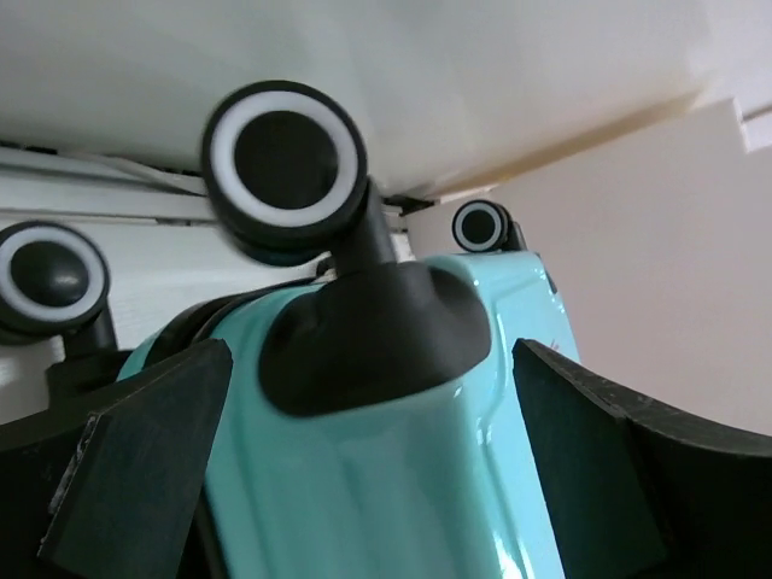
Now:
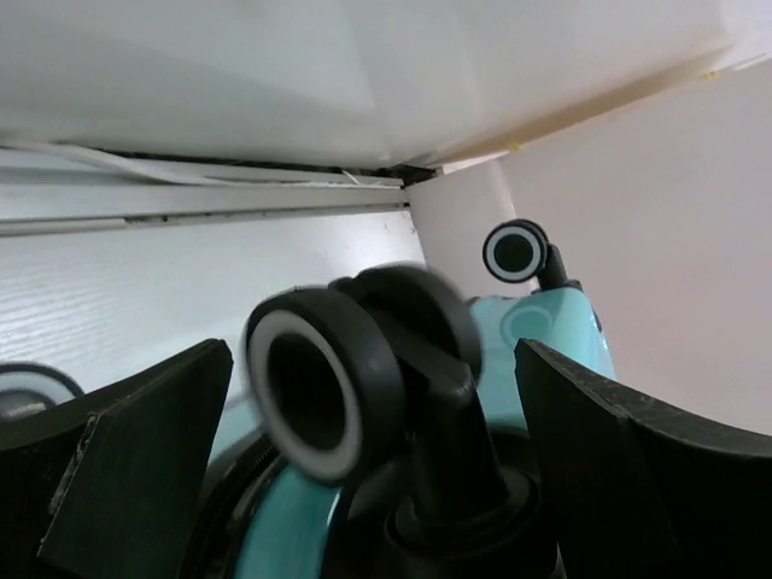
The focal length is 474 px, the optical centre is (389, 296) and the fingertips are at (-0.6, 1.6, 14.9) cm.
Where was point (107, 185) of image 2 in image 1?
[143, 191]
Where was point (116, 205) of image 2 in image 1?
[149, 208]
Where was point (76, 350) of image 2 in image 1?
[118, 312]
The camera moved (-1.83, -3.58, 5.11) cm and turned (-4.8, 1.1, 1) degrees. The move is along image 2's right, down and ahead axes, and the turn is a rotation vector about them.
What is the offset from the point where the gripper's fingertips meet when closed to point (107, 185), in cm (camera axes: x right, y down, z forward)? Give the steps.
In image 1: (143, 191)
Lens distortion: small
Corrected for the turn = (143, 191) rotated by (4.8, -1.1, -1) degrees = (123, 152)
Disparity in y = 152 - 185 = -33 px
Pixels from centre = 152 - 296 = -144 px
Depth = (focal length × move down - pixels from centre × move ahead) / disparity = (474 × (-3.58) - (-144) × 5.11) / (-33) = (-1696.92 - (-735.84)) / (-33) = -961.08 / (-33) = 29.1 cm
Right of the camera ≈ -17.5 cm
Down from the camera ≈ -6.9 cm
Offset = (right, down, depth) - fingertips = (-17.5, -6.9, 29.1) - (-0.6, 1.6, 14.9) = (-16.9, -8.5, 14.2) cm
If I closed now, would that point be between the fingertips? no
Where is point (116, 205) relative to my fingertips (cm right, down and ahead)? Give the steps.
In image 1: (149, 208)
Lens distortion: small
Corrected for the turn = (149, 208) rotated by (4.8, -1.1, -1) degrees = (131, 170)
Disparity in y = 170 - 205 = -35 px
Pixels from centre = 170 - 296 = -126 px
Depth = (focal length × move down - pixels from centre × move ahead) / disparity = (474 × (-3.58) - (-126) × 5.11) / (-35) = (-1696.92 - (-643.86)) / (-35) = -1053.06 / (-35) = 30.1 cm
Right of the camera ≈ -17.6 cm
Down from the camera ≈ -5.9 cm
Offset = (right, down, depth) - fingertips = (-17.6, -5.9, 30.1) - (-0.6, 1.6, 14.9) = (-17.0, -7.5, 15.2) cm
If I closed now, would that point be between the fingertips? no
